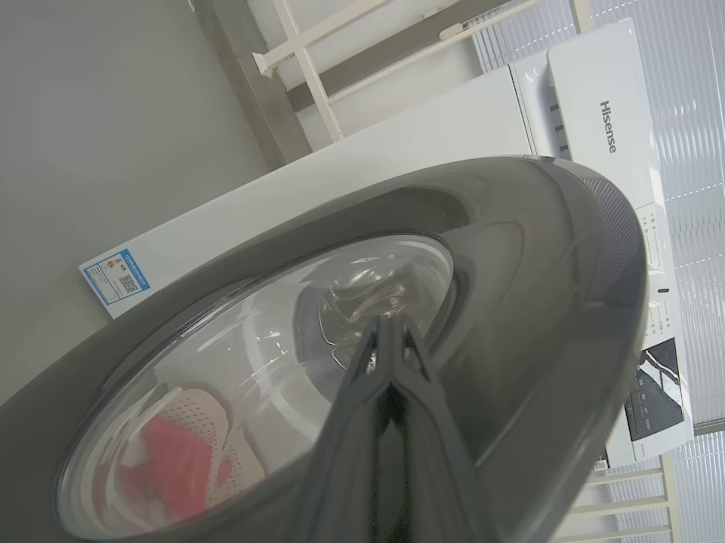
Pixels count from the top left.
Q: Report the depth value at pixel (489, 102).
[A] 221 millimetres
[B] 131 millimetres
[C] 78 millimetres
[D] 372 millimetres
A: [D]
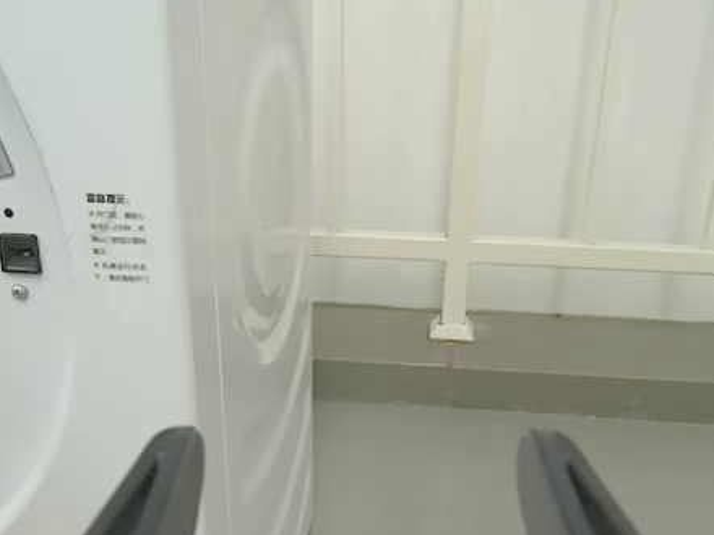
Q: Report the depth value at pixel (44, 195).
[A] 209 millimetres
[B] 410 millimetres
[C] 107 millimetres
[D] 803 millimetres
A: [B]
